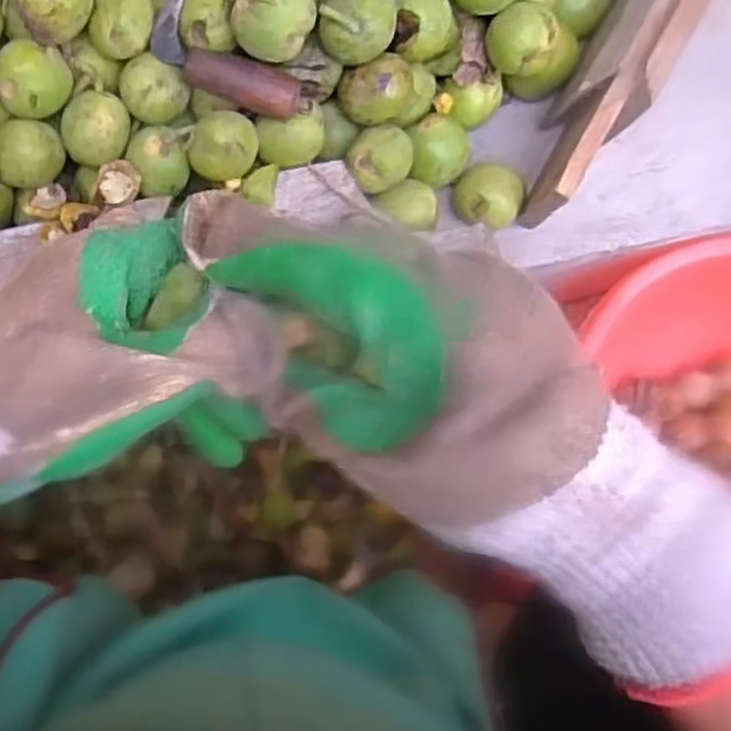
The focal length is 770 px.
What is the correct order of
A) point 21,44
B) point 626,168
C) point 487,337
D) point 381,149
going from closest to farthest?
1. point 487,337
2. point 21,44
3. point 381,149
4. point 626,168

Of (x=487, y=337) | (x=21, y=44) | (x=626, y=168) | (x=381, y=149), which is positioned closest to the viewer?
(x=487, y=337)

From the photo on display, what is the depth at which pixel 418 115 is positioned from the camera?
0.53 meters

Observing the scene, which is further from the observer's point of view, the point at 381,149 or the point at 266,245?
the point at 381,149

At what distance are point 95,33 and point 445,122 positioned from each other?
0.761 ft

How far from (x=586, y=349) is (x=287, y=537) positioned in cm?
28.3

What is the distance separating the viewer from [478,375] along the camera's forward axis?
0.730 ft

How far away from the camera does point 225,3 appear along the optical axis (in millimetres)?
449

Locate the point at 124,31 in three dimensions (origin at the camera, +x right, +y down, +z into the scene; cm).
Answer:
(-14.3, -19.7, 43.5)

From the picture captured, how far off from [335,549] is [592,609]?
17.96 inches

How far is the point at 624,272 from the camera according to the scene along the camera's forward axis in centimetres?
60.6

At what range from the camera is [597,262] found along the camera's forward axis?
598mm

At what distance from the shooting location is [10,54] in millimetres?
422

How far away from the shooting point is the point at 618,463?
237mm

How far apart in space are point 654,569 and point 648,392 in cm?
53.1

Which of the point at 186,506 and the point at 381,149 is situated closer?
the point at 381,149

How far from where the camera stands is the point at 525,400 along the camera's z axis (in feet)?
0.74

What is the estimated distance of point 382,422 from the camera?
236 mm

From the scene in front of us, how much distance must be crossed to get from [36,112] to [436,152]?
25.7 centimetres

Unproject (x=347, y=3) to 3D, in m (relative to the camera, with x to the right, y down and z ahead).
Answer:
(-0.014, -0.206, 0.449)

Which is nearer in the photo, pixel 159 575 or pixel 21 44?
pixel 21 44

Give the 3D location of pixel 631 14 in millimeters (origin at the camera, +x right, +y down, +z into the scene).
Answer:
(154, -214, 518)

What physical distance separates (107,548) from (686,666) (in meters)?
0.49
